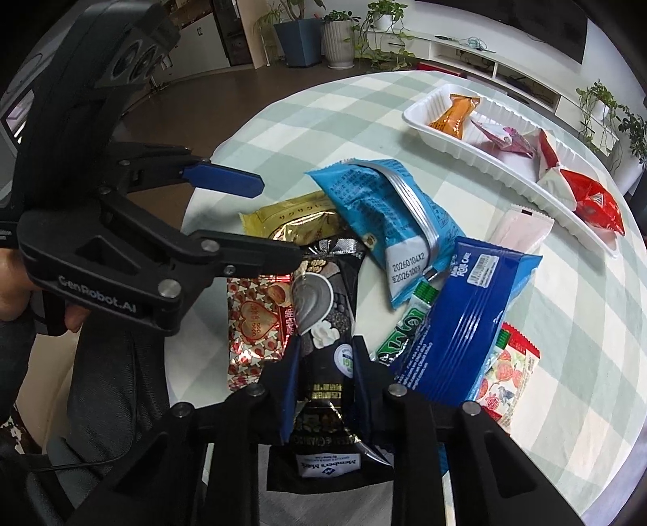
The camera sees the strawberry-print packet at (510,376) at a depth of ten centimetres.
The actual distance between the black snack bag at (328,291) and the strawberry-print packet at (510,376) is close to eleven centimetres.
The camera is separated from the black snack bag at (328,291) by twelve centimetres.
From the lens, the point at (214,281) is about seventeen centimetres away.
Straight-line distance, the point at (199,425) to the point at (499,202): twenty-six centimetres.
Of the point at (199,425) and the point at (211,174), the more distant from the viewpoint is the point at (211,174).
